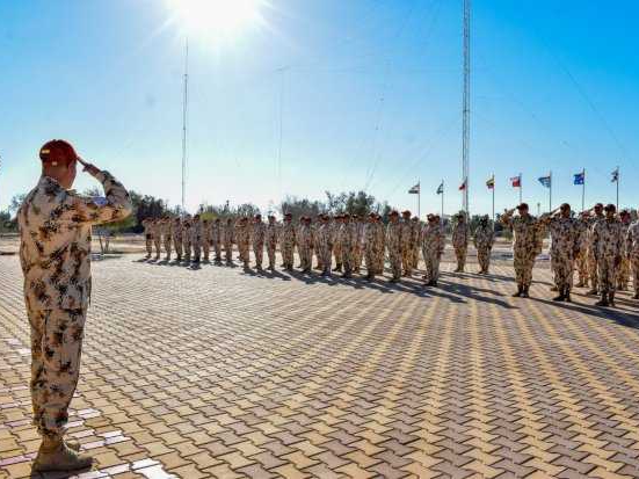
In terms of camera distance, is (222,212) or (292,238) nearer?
(292,238)

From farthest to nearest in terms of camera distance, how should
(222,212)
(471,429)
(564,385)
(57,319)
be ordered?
(222,212), (564,385), (471,429), (57,319)

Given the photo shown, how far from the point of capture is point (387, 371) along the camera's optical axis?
5.49 m

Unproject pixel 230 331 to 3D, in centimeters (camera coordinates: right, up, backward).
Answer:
(-129, -132, -752)

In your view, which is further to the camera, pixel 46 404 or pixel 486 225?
pixel 486 225

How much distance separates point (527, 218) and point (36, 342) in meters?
10.9

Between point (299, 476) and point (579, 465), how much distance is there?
5.94 feet

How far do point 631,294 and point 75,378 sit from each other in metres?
13.0

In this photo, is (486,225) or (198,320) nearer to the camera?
(198,320)

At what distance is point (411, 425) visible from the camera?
4.03 metres

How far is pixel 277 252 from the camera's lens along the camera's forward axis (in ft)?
107

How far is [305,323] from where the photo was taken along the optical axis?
8.15 m

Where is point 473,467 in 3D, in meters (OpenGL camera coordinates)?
(0.98, -1.46, -3.33)

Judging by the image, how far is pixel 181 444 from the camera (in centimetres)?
364

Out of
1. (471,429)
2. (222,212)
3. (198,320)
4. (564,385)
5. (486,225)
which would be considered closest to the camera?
(471,429)

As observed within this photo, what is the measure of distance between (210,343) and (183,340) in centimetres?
44

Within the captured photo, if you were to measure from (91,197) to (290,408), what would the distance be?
2352 millimetres

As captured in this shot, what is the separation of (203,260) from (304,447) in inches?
779

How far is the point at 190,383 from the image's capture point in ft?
16.6

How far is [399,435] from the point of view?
12.6ft

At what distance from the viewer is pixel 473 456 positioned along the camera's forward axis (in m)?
3.50

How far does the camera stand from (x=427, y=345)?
6.71 m

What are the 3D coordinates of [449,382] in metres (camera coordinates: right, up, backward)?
(1.28, -1.41, -5.15)
